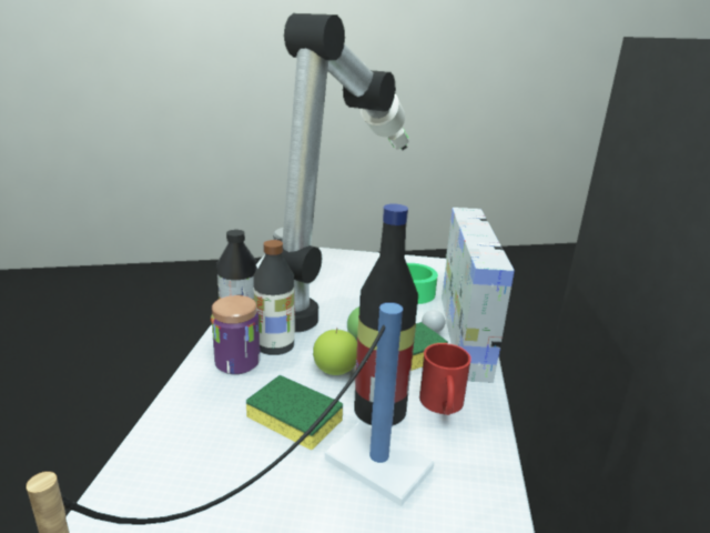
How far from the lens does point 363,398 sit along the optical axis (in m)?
0.721

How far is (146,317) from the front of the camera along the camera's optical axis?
274.8cm

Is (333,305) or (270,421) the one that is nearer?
(270,421)

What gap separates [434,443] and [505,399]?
155mm

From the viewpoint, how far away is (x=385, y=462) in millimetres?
649

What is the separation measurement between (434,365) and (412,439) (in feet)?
0.333

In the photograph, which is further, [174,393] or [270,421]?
[174,393]

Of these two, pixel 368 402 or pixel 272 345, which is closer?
pixel 368 402

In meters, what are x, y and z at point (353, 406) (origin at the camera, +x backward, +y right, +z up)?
(-0.764, -0.002, -0.201)

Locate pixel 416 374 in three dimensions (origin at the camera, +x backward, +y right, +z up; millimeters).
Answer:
(-843, 97, -171)

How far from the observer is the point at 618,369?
0.926 m

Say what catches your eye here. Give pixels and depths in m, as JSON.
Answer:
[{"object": "box", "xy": [476, 291], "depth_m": 0.768}, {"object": "bottle", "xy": [274, 301], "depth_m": 0.834}, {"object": "mug", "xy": [444, 378], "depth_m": 0.733}, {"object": "sponge", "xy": [293, 410], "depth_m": 0.707}]

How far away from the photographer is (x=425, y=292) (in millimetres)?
1053

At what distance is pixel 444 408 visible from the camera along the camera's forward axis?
28.96 inches

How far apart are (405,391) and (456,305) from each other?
22.6cm

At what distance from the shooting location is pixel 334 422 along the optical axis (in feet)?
2.342

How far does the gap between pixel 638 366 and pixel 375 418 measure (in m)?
0.483

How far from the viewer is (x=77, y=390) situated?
2188 millimetres
